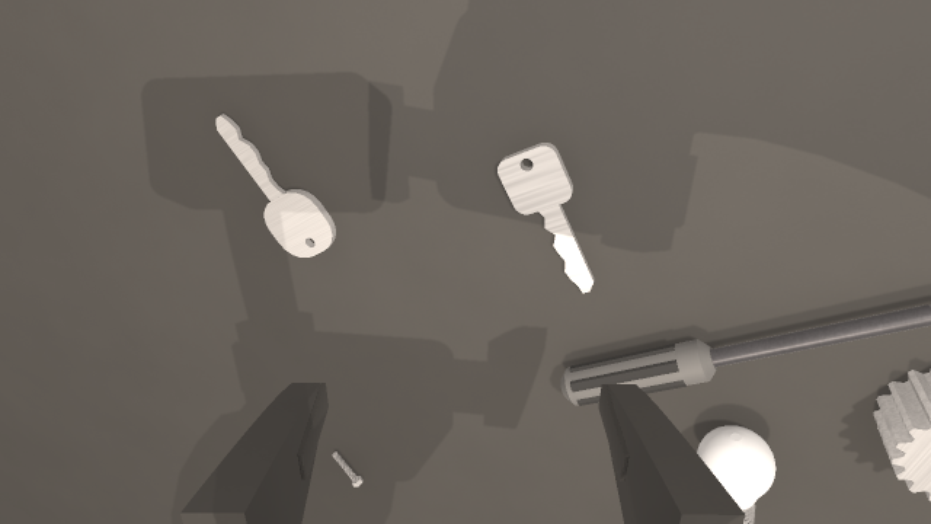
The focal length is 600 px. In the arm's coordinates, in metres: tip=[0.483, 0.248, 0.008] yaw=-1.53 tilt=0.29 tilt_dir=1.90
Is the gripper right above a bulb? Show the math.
Bulb: at (739, 465)
Spot straight below the gripper: (519, 258)
Offset right in the picture ≈ 0.080 m
Offset up in the picture ≈ -0.052 m
Picture right, in the arm's axes = (cos(yaw), sin(yaw)) = (cos(-1.53), sin(-1.53)) = (0.041, -0.999)
Picture up, in the arm's axes = (-sin(yaw), cos(yaw)) = (0.999, 0.041)
Move = offset right · picture right + offset up · picture up = 0.080 · (0.041, -0.999) + (-0.052) · (0.999, 0.041) = (-0.049, -0.082) m
Target = tip + move = (0.483, 0.248) + (-0.049, -0.082) = (0.434, 0.166) m
Distance to move = √((-0.049)² + (-0.082)²) = 0.096 m
Lined up (within 0.02 m)? 0.096 ≥ 0.02, so no
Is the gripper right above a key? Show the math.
Key: at (547, 200)
Spot straight below the gripper: (519, 258)
Offset right in the picture ≈ 0.008 m
Offset up in the picture ≈ 0.025 m
Picture right, in the arm's axes = (cos(yaw), sin(yaw)) = (cos(-1.53), sin(-1.53)) = (0.041, -0.999)
Picture up, in the arm's axes = (-sin(yaw), cos(yaw)) = (0.999, 0.041)
Move = offset right · picture right + offset up · picture up = 0.008 · (0.041, -0.999) + 0.025 · (0.999, 0.041) = (0.025, -0.007) m
Target = tip + move = (0.483, 0.248) + (0.025, -0.007) = (0.508, 0.241) m
Distance to move = √(0.025² + (-0.007)²) = 0.026 m
Lined up (within 0.02 m)? 0.026 ≥ 0.02, so no
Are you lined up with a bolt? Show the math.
Bolt: at (348, 469)
Spot straight below the gripper: (519, 258)
Offset right in the picture ≈ -0.076 m
Offset up in the picture ≈ -0.132 m
Picture right, in the arm's axes = (cos(yaw), sin(yaw)) = (cos(-1.53), sin(-1.53)) = (0.041, -0.999)
Picture up, in the arm's axes = (-sin(yaw), cos(yaw)) = (0.999, 0.041)
Move = offset right · picture right + offset up · picture up = -0.076 · (0.041, -0.999) + (-0.132) · (0.999, 0.041) = (-0.135, 0.071) m
Target = tip + move = (0.483, 0.248) + (-0.135, 0.071) = (0.348, 0.319) m
Distance to move = √((-0.135)² + 0.071²) = 0.153 m
Lined up (within 0.02 m)? 0.153 ≥ 0.02, so no
